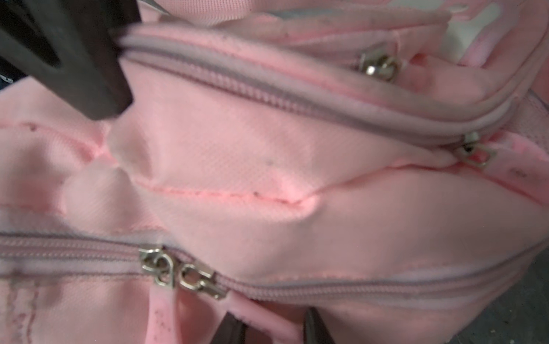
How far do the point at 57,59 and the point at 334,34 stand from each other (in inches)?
3.02

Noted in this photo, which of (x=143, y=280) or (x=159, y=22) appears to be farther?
(x=143, y=280)

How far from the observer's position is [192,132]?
0.063m

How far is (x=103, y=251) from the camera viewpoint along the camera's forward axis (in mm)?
84

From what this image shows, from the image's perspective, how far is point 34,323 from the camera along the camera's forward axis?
0.272 ft

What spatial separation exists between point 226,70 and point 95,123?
1.92 inches

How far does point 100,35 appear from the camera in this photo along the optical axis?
6.1 cm

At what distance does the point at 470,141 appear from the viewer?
3.52 inches

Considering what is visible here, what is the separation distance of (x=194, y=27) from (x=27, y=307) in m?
0.101

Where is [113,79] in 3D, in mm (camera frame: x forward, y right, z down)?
(67, -43, -23)

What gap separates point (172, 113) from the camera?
6.5cm

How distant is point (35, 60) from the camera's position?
65 millimetres

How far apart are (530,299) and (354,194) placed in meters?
0.270

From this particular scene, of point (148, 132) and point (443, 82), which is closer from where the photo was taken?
point (148, 132)

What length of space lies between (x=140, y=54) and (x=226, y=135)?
3.1 cm

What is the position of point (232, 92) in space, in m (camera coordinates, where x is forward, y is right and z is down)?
(0.064, -0.011, -0.019)

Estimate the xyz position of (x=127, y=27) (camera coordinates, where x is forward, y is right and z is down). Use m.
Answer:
(0.066, -0.039, -0.036)

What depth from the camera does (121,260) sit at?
8.5 cm

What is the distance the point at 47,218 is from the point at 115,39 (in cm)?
5.8

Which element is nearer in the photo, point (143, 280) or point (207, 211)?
point (207, 211)

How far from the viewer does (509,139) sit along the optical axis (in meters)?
0.098
